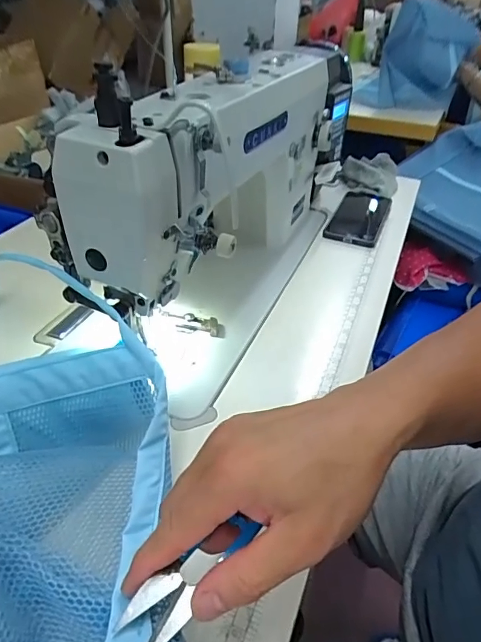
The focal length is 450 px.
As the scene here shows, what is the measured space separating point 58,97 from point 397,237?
4.286 feet

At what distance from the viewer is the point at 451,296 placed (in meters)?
1.001

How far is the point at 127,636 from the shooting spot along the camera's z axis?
215 mm

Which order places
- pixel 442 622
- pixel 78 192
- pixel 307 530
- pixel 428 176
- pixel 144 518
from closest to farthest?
pixel 307 530 < pixel 144 518 < pixel 78 192 < pixel 442 622 < pixel 428 176

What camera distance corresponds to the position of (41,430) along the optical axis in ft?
1.146

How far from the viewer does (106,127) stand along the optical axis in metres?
0.323

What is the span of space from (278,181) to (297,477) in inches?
17.09

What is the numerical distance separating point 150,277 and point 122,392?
104 millimetres

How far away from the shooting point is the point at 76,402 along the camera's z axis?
350mm

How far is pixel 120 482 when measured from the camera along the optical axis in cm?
33.8

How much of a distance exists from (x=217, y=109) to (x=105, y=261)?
16.6 cm

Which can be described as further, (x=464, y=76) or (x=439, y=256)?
(x=464, y=76)

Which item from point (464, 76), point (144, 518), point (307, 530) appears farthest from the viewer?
point (464, 76)

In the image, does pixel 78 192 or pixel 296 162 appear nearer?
pixel 78 192

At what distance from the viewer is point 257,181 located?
1.637 ft

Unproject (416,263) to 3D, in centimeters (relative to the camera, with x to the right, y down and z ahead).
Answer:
(39.9, -13.1, 103.3)

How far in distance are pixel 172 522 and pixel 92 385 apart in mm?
156

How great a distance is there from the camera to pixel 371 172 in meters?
0.815

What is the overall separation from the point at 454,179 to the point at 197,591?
3.986 feet

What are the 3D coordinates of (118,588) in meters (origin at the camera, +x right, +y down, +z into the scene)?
(-0.063, 0.139, 0.236)

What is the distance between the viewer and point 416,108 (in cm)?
136.5

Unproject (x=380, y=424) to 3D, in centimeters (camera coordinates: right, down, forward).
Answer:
(7.5, 5.5, 24.2)
